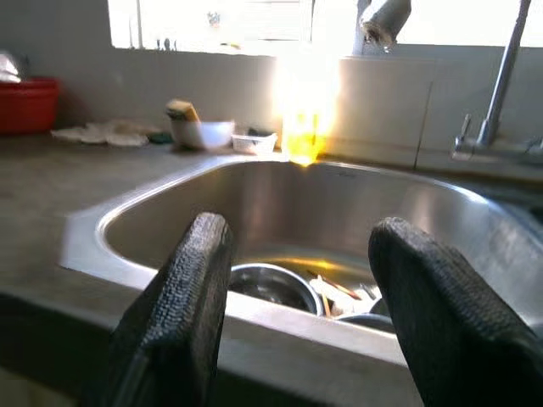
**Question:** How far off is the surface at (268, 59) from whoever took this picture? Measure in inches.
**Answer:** 27.5 in

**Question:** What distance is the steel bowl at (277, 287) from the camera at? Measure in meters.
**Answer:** 0.521 m

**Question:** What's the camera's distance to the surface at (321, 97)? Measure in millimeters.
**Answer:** 674 mm

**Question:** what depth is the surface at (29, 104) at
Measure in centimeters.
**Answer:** 75.2 cm

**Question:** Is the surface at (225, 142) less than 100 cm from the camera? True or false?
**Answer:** true

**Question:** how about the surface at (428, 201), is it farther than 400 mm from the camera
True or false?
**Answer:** true

